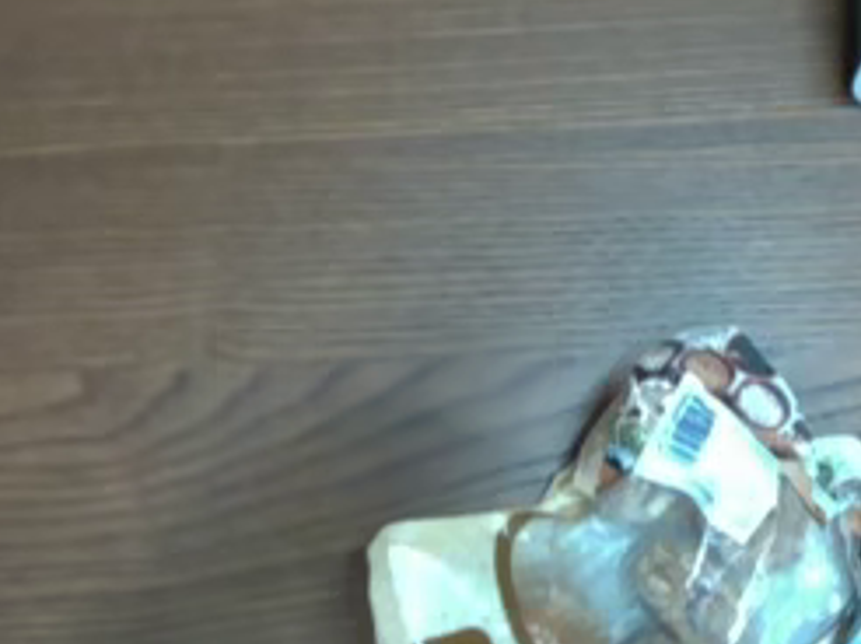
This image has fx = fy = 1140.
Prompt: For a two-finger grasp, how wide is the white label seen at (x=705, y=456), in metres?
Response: ~0.031 m

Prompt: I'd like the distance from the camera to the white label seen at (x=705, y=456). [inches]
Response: ~15.6 in

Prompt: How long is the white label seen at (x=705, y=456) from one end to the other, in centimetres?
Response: ~4.9 cm

